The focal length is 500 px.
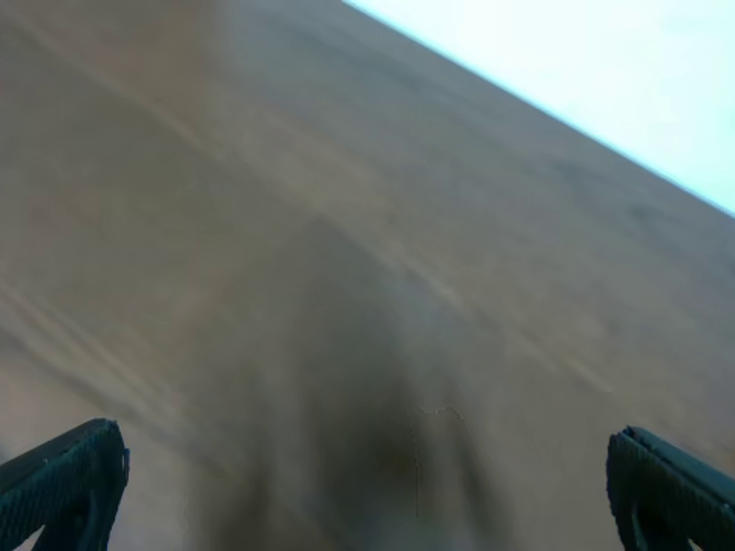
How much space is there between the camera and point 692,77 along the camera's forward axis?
490 millimetres

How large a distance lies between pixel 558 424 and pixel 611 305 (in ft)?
0.45

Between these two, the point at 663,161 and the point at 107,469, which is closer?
the point at 107,469

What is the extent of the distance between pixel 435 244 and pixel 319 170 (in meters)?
0.11

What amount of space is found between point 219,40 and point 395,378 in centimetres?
38.6

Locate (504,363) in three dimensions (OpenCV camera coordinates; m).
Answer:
(0.093, 0.060, 0.336)

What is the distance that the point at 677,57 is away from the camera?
0.49 meters

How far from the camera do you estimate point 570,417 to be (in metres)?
0.32

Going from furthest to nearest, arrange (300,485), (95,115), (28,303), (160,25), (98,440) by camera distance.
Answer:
(160,25), (95,115), (28,303), (300,485), (98,440)

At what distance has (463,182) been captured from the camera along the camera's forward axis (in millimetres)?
453

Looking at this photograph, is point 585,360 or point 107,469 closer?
point 107,469

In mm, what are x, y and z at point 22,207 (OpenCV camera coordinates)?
(-217, -43, 311)

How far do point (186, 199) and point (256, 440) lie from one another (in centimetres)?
18.0

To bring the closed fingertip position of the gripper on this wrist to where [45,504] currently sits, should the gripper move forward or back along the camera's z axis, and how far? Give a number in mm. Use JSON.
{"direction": "back", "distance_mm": 22}

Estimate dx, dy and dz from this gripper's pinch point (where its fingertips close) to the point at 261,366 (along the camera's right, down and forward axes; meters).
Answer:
(-0.061, 0.019, 0.193)

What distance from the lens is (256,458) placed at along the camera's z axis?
25.6cm

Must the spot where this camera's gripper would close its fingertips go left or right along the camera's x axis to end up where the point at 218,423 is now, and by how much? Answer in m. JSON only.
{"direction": "left", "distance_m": 0.078}

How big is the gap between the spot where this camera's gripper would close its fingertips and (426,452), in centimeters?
20.1

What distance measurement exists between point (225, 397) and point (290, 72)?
34.5cm

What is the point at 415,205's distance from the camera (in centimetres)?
41.4

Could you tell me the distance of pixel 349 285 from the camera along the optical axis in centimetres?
34.2

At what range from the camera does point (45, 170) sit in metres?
0.33

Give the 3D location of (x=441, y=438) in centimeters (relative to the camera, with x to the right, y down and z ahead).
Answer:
(4.3, 9.5, 29.0)

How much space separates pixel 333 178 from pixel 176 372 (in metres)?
0.20

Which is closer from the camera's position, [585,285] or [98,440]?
[98,440]

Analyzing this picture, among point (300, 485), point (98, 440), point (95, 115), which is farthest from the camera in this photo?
point (95, 115)

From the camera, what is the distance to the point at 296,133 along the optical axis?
1.417 ft
